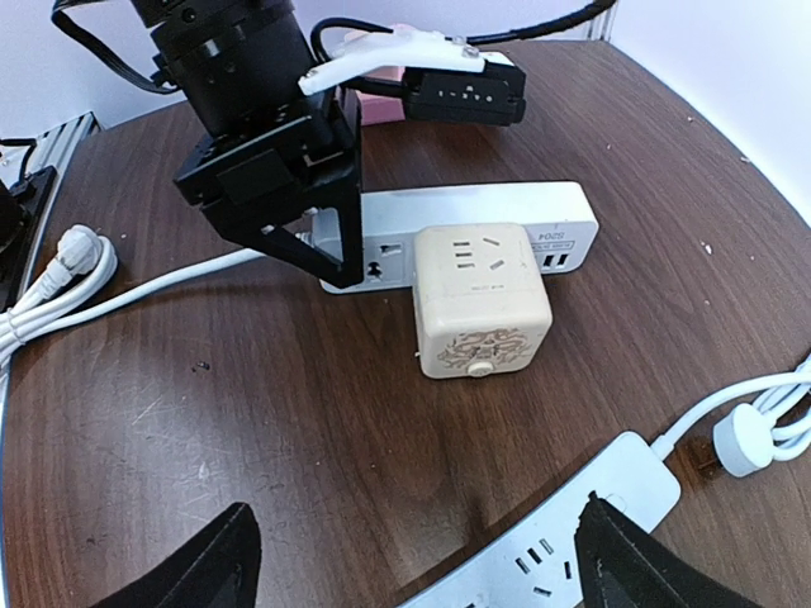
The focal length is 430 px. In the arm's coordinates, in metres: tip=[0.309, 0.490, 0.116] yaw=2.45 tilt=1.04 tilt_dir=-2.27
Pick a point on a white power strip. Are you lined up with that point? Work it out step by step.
White power strip: pixel (507, 209)
Where the gripper would land if it went straight down: (415, 551)
Offset right in the picture ≈ 0.050 m
Offset up in the picture ≈ 0.159 m
Picture right, in the arm's axes = (cos(yaw), sin(yaw)) = (cos(2.45), sin(2.45)) = (-0.770, 0.638)
Picture up, in the arm's axes = (-sin(yaw), cos(yaw)) = (-0.638, -0.770)
Move = offset right × picture right + offset up × picture up = 0.050 × (-0.770, 0.638) + 0.159 × (-0.638, -0.770) = (-0.140, -0.091) m
Goal = tip + move = (0.309, 0.490) + (-0.140, -0.091) = (0.169, 0.399) m
Length of the move = √((-0.140)² + (-0.091)²) = 0.167 m
Lined up (within 0.02 m)? 0.167 ≥ 0.02, so no
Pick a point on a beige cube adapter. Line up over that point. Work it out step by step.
Beige cube adapter: pixel (482, 298)
Where the gripper would land if it went straight down: (415, 551)
Offset right in the picture ≈ 0.028 m
Offset up in the picture ≈ 0.096 m
Picture right, in the arm's axes = (cos(yaw), sin(yaw)) = (cos(2.45), sin(2.45)) = (-0.770, 0.638)
Picture up, in the arm's axes = (-sin(yaw), cos(yaw)) = (-0.638, -0.770)
Move = offset right × picture right + offset up × picture up = 0.028 × (-0.770, 0.638) + 0.096 × (-0.638, -0.770) = (-0.083, -0.056) m
Goal = tip + move = (0.309, 0.490) + (-0.083, -0.056) = (0.226, 0.434) m
Length of the move = √((-0.083)² + (-0.056)²) = 0.100 m
Lined up before moving (within 0.02 m)? 0.100 ≥ 0.02, so no
